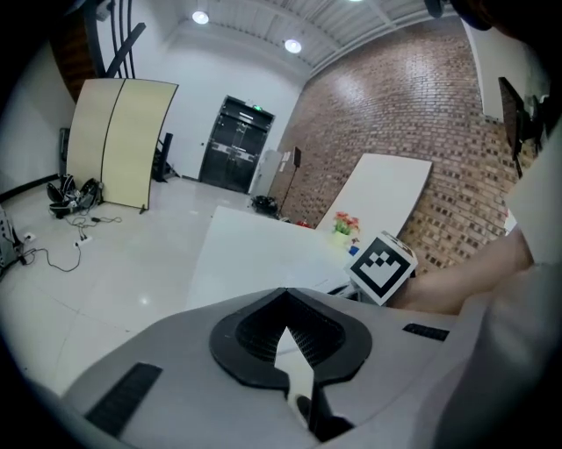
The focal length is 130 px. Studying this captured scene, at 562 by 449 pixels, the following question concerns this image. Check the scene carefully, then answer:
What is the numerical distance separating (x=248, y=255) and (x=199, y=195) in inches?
138.50

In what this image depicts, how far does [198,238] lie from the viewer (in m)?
1.634

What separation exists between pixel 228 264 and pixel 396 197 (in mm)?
1460

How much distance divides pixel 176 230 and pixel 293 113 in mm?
5300

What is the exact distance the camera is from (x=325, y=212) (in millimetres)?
2086

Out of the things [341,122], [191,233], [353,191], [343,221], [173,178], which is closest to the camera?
[343,221]

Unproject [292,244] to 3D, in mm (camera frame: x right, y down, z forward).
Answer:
(35, 83, 525)

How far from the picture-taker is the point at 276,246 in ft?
1.493

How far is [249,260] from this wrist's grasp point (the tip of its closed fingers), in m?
0.244

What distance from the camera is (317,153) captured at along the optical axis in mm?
2520

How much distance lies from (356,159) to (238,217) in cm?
191.6

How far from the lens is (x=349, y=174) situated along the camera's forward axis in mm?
1771

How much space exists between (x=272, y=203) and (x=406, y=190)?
3.045 meters

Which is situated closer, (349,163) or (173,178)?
(349,163)

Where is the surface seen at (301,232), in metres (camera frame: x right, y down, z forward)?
(0.094, 0.050, 0.705)

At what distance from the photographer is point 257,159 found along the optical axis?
475.5 centimetres

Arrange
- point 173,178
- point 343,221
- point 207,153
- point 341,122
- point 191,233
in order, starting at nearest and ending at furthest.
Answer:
point 343,221, point 191,233, point 341,122, point 173,178, point 207,153

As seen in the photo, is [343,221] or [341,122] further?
[341,122]

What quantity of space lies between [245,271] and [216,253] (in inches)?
3.32

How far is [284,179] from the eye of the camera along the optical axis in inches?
142.23

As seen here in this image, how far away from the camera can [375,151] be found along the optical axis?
142.9 centimetres

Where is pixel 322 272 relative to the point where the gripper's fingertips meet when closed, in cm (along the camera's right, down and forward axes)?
(11.7, 10.6, 29.9)

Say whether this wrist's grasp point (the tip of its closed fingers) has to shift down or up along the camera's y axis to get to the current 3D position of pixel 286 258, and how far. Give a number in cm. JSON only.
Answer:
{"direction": "down", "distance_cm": 5.6}

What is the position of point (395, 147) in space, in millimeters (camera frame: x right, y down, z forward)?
(1334, -912, 1182)

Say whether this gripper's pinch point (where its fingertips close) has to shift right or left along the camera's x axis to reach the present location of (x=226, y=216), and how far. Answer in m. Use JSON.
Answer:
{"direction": "left", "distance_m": 0.246}

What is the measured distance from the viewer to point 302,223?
90.87 inches

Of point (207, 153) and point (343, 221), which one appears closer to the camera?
point (343, 221)
